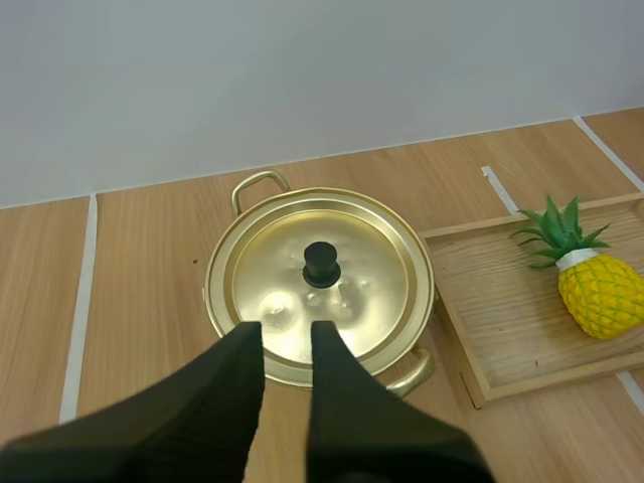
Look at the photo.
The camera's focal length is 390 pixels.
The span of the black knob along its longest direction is 0.034 metres.
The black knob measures 0.024 metres across.
